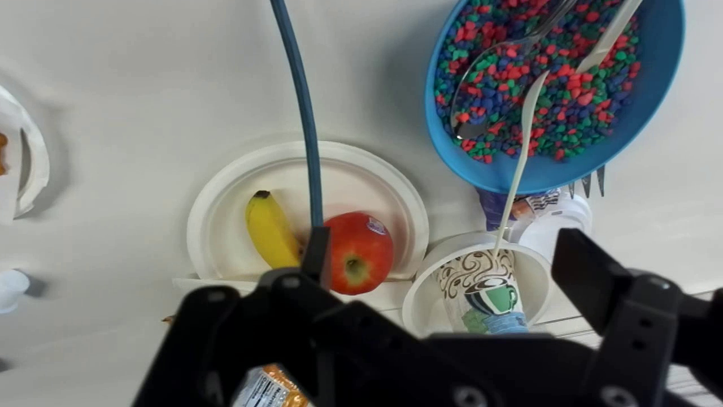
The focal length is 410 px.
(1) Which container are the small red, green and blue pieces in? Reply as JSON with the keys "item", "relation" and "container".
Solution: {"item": "small colored pieces", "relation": "in", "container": "blue bowl"}
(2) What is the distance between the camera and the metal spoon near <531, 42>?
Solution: 11.7 in
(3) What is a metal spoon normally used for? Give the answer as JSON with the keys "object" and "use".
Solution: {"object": "metal spoon", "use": "scooping, stirring or eating food"}
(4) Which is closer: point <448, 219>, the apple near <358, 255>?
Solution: the apple near <358, 255>
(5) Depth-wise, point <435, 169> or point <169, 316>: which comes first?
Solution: point <435, 169>
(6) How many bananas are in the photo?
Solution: There is one banana.
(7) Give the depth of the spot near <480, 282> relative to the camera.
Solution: 15.4 in
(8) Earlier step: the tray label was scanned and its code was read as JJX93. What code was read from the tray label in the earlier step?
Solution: The code read from the tray label was JJX93.
